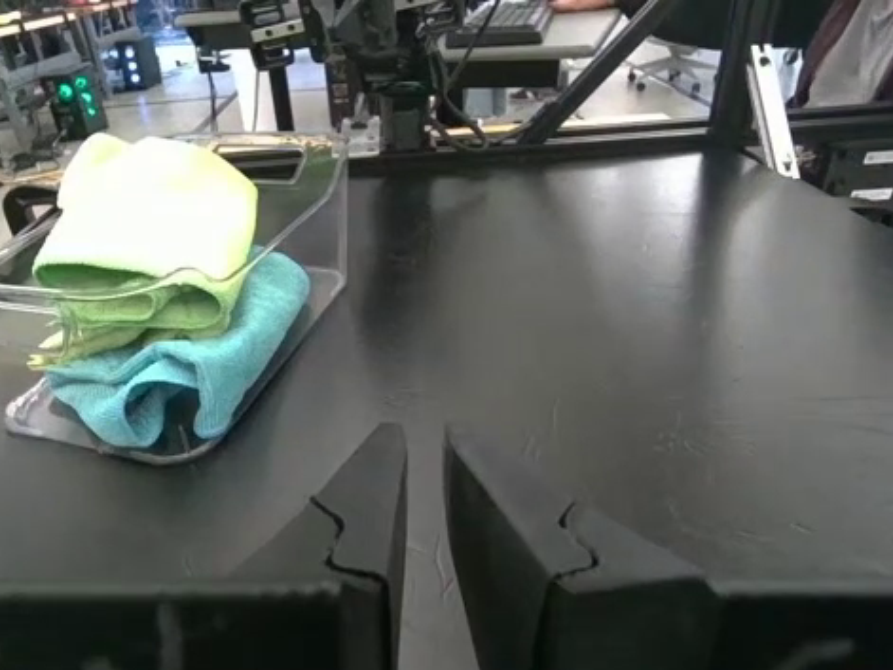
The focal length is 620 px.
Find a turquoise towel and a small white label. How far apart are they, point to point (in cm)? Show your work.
Turquoise towel: at (118, 386), depth ≈ 31.2 cm
Small white label: at (892, 154), depth ≈ 71.4 cm
Gap across the image ≈ 78.3 cm
Depth gap = 71.4 - 31.2 = 40.2 cm
Total distance = √(gap across the image² + depth gap²) = √(78.3² + 40.2²) = 88.0 cm
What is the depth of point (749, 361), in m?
0.355
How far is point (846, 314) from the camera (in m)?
0.388
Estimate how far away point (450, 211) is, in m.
0.590
